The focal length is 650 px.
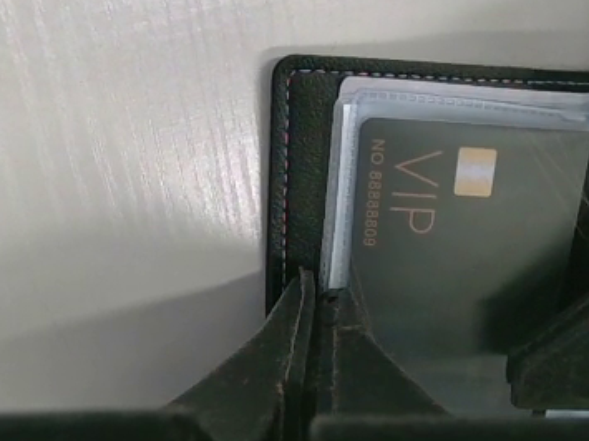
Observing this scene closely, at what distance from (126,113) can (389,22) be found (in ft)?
0.202

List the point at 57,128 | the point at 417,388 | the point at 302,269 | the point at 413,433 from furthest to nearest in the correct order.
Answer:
1. the point at 302,269
2. the point at 57,128
3. the point at 417,388
4. the point at 413,433

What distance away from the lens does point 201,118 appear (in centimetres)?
13.4

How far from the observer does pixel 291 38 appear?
137 mm

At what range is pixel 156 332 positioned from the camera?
14.1 centimetres

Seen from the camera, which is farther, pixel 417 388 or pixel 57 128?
pixel 57 128

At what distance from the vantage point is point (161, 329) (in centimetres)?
14.1

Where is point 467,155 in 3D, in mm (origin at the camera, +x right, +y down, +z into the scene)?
(37, -14, 135)

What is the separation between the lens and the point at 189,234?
139 millimetres

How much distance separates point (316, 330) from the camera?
11.2 centimetres

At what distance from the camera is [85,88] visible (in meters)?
0.123

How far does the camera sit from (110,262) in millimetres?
133

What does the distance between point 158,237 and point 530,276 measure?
0.083 meters

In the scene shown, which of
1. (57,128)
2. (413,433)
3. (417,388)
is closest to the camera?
(413,433)

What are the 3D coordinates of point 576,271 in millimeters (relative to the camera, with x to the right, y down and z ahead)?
(66, 12, 146)

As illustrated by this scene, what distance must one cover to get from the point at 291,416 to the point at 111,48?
8.0 cm

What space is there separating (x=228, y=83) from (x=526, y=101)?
0.064m

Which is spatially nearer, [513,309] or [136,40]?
[136,40]

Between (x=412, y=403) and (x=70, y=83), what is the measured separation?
0.278 feet

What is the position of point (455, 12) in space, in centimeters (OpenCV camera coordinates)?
(3.9, -5.0, 15.3)

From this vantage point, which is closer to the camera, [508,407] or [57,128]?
[57,128]

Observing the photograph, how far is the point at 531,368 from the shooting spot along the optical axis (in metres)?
0.131
